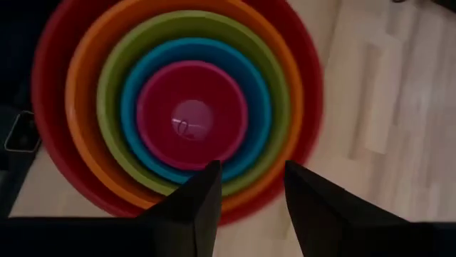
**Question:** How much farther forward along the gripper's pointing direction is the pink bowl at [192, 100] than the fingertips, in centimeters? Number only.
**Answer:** 16.7

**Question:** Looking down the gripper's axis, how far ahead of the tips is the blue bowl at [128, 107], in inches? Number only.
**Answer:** 4.8

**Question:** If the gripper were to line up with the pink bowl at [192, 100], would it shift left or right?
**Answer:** left

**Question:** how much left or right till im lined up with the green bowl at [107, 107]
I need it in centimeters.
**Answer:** 12.3 left

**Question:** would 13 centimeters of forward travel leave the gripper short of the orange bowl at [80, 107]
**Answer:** No.

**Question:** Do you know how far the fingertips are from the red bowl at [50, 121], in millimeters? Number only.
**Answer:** 173

